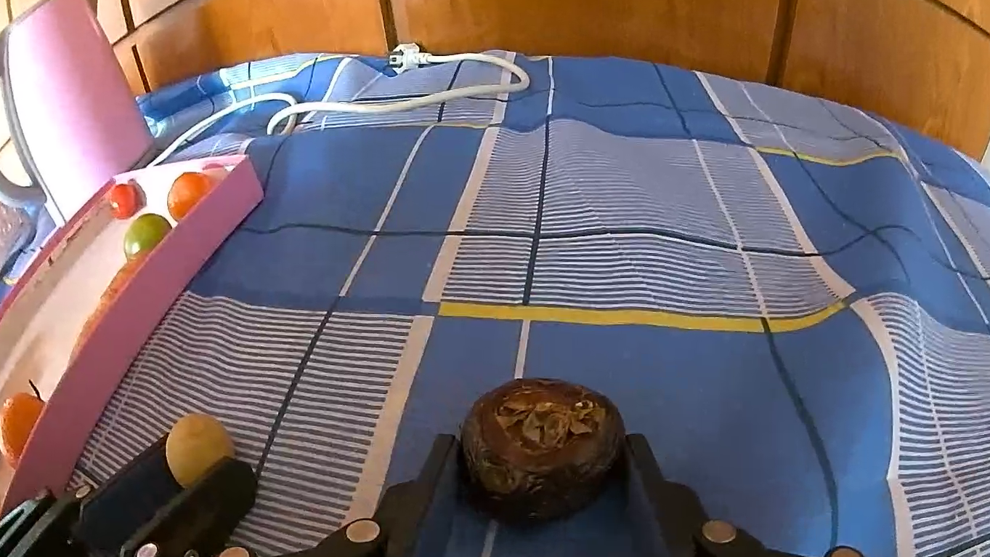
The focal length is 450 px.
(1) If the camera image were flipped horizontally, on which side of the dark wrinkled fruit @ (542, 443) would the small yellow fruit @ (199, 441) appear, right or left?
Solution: right
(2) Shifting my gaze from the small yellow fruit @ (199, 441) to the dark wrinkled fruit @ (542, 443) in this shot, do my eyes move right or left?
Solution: right
